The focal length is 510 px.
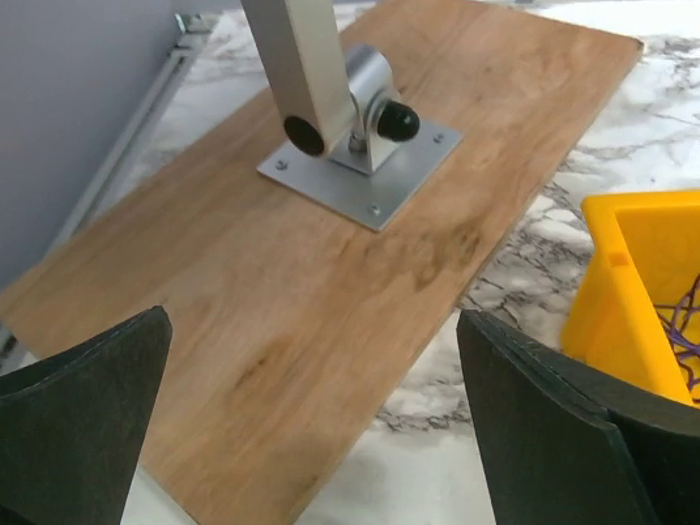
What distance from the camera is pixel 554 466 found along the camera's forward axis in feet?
0.305

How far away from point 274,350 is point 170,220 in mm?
122

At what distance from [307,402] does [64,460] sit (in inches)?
6.04

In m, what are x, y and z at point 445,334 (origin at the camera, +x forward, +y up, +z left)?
(0.270, -0.038, -0.050)

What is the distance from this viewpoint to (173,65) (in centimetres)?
48.1

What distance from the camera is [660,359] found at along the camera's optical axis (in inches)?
6.69

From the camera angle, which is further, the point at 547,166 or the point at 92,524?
the point at 547,166

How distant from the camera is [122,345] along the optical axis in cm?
11.8

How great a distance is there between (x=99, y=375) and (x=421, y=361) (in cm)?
18.1

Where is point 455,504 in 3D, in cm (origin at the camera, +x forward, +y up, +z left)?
(22.0, -10.4, -4.5)

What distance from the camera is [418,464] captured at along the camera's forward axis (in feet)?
0.758

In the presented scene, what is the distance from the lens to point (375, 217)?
304 millimetres

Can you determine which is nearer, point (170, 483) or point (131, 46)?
point (170, 483)

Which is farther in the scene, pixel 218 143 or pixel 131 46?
pixel 131 46

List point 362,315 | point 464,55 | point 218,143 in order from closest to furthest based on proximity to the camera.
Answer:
point 362,315 < point 218,143 < point 464,55

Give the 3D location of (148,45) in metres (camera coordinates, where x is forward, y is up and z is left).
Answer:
(0.483, 0.209, 0.194)

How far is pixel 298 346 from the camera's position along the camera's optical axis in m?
0.259

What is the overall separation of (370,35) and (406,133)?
188mm

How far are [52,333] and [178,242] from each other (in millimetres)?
85

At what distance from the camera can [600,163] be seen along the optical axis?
13.27 inches

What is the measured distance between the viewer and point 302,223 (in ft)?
1.016

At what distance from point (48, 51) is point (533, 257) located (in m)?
0.365

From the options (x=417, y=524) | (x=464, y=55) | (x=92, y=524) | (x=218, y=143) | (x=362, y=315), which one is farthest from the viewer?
(x=464, y=55)
